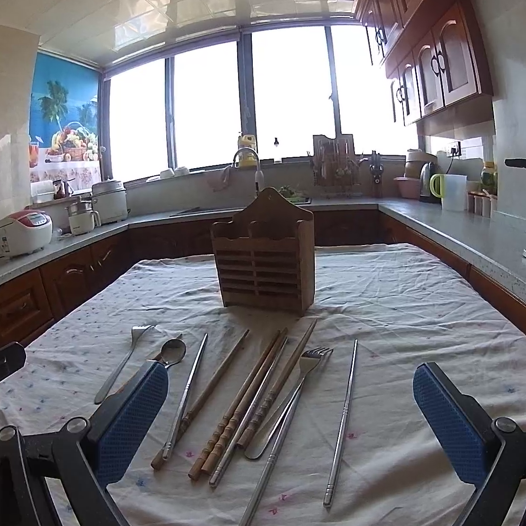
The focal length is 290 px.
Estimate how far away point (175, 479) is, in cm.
17.3
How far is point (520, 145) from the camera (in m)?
0.61
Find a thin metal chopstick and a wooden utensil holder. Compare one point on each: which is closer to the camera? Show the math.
Thin metal chopstick: at (184, 398), depth ≈ 26.4 cm
Wooden utensil holder: at (263, 250), depth ≈ 42.0 cm
Depths: 26.4 < 42.0
Closer to the camera: thin metal chopstick
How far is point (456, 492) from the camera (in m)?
0.14
